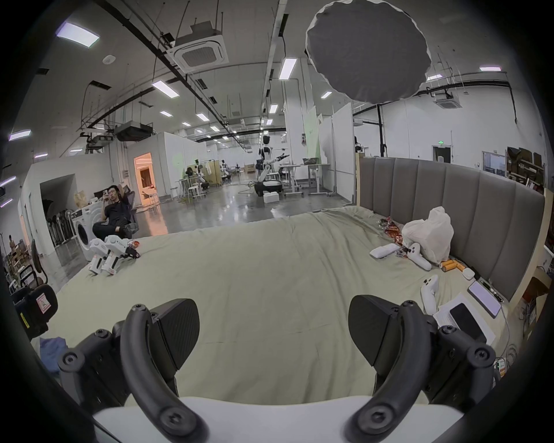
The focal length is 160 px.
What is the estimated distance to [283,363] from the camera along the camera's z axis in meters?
0.240

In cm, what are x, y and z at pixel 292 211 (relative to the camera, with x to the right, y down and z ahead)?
(26.0, -18.4, 278.4)

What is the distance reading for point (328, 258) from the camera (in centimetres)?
56.3

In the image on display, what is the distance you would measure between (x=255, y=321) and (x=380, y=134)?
5.250 ft

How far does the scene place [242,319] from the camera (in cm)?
35.5

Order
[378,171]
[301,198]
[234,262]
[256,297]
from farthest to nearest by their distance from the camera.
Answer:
1. [301,198]
2. [378,171]
3. [234,262]
4. [256,297]

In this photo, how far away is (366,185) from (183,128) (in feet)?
26.574

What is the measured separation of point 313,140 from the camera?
3.653 metres

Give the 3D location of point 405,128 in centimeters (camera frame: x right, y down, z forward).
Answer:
(531.8, -388.9, 467.0)

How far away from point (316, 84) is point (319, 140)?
12.903ft

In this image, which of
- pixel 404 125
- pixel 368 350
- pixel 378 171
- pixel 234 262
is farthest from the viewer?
pixel 404 125

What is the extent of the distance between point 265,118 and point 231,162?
2.540 m

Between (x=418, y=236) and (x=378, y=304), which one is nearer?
(x=378, y=304)

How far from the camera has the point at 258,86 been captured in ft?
16.843

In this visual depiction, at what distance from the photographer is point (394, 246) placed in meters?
0.543

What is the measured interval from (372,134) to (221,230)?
854.6 cm

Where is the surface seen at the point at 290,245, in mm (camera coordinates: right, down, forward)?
(54, 98, 694)

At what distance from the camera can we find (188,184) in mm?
5486

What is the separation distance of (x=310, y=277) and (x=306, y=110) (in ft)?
20.457

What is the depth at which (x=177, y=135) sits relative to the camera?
18.268 feet

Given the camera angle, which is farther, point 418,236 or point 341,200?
point 341,200

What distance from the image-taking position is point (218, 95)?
528.1 centimetres

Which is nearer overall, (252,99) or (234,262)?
(234,262)
